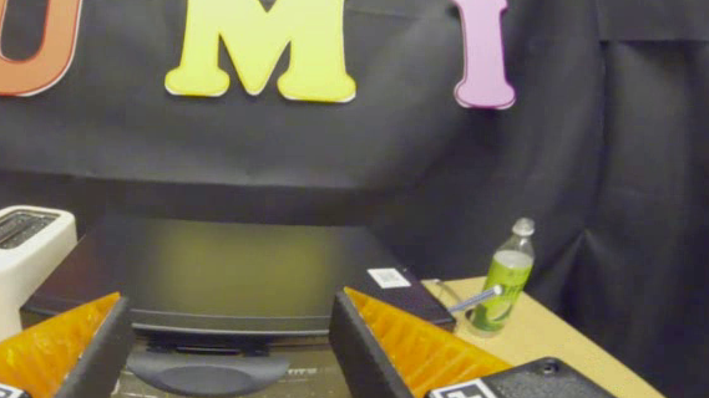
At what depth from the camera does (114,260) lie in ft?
0.977

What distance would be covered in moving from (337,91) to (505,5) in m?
0.490

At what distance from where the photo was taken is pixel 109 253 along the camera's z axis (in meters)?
0.310

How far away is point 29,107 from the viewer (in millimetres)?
520

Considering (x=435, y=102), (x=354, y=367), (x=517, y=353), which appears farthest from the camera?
(x=435, y=102)

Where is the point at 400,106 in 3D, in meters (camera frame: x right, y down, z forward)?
(0.092, -0.194, 0.749)

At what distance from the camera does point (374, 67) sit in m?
0.738

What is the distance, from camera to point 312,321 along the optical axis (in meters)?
0.273

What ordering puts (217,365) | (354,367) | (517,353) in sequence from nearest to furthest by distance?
(354,367) → (217,365) → (517,353)

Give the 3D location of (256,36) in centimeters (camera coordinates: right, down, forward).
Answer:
(-16.4, -33.1, 65.7)

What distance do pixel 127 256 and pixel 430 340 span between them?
291 millimetres

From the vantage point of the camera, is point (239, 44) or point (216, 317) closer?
point (216, 317)

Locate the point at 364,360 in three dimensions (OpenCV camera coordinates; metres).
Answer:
(0.006, 0.055, 0.114)

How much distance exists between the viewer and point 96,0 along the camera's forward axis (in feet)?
1.762

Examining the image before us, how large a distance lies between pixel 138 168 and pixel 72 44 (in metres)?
0.291

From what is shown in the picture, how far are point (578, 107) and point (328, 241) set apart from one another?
2.726 feet

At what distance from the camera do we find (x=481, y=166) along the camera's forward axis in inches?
33.20

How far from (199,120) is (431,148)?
437mm

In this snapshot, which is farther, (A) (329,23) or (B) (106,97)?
(A) (329,23)

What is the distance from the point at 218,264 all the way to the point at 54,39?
0.586 metres

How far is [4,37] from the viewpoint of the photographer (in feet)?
1.574

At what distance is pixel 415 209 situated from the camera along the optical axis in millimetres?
804

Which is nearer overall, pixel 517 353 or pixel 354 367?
pixel 354 367
